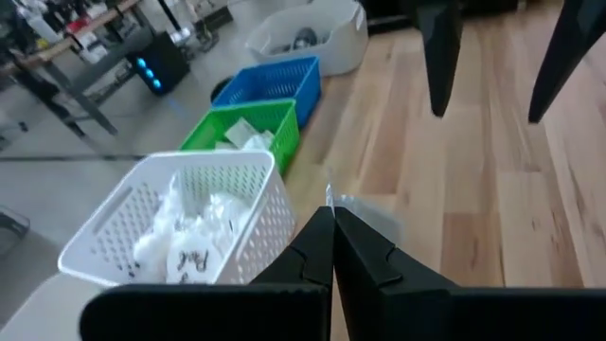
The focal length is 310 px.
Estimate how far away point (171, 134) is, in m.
2.620
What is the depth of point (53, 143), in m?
3.482
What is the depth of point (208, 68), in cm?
347.5
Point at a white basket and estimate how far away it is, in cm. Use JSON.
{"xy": [346, 25], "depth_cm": 47.1}
